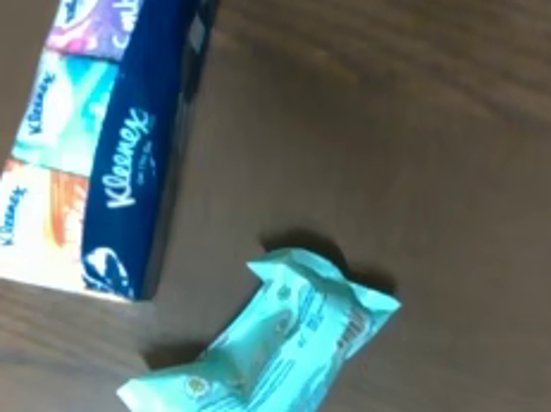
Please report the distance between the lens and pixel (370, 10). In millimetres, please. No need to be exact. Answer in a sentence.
The distance between the lens and pixel (370, 10) is 419 mm.
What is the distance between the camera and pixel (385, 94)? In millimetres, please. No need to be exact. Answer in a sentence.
The range from the camera to pixel (385, 94) is 413 mm.
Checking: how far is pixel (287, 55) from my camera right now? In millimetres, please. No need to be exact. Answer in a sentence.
The estimated depth of pixel (287, 55) from the camera is 414 mm.
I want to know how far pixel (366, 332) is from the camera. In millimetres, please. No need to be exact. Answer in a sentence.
Seen from the camera, pixel (366, 332) lies at a depth of 370 mm.
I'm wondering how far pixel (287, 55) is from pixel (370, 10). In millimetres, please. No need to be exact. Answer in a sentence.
The vector from pixel (370, 10) to pixel (287, 55) has a length of 50 mm.
